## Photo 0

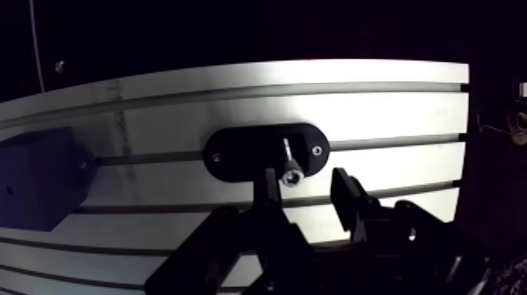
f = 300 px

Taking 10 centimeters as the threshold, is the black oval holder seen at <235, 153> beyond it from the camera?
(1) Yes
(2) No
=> (1)
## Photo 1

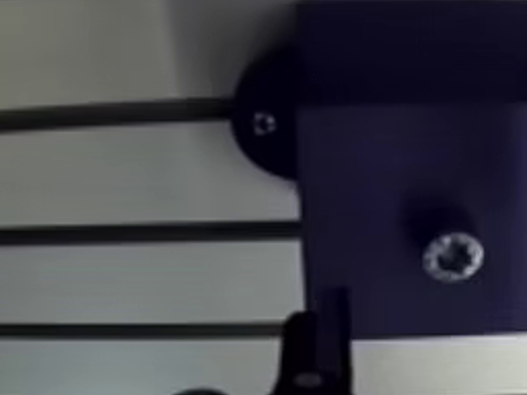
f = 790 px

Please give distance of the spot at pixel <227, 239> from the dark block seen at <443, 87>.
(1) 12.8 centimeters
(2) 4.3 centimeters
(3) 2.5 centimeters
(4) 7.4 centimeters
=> (1)
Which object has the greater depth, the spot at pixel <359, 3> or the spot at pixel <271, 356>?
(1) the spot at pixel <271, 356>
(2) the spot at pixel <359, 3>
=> (1)
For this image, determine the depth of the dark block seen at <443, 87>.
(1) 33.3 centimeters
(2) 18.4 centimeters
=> (2)
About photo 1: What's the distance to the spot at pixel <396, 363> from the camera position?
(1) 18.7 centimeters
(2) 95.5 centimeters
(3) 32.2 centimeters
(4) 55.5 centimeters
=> (3)
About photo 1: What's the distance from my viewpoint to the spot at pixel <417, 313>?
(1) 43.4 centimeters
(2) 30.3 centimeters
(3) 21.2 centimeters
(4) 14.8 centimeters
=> (3)
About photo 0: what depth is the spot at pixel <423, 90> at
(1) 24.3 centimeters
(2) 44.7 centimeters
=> (1)
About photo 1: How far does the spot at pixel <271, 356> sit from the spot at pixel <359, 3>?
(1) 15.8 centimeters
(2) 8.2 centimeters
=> (1)
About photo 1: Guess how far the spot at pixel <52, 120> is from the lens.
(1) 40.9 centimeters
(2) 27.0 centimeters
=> (2)
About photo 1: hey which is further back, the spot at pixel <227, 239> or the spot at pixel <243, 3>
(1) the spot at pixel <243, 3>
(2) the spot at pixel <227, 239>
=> (2)
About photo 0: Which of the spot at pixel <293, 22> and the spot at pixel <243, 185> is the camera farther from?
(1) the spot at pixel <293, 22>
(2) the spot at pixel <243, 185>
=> (2)
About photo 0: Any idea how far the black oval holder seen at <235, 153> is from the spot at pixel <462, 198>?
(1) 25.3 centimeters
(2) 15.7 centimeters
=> (1)
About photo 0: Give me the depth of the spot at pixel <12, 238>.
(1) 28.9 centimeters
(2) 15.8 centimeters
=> (1)
